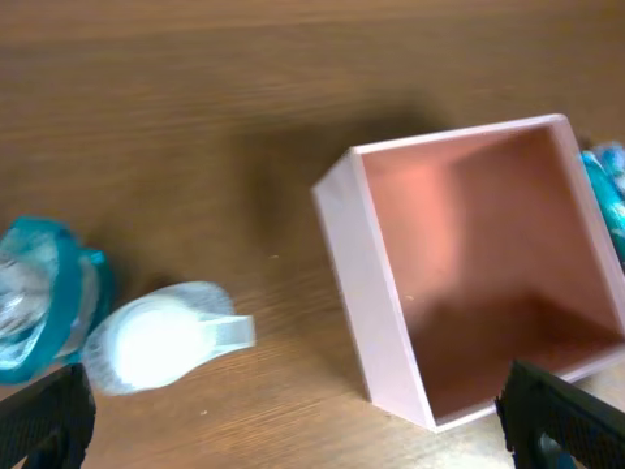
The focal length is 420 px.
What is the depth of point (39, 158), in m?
0.324
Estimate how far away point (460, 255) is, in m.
0.398
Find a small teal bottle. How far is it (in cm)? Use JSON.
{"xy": [14, 306], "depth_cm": 15.5}
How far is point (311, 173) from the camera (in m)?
0.378
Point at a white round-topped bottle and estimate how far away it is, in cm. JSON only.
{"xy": [163, 341], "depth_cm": 16.9}
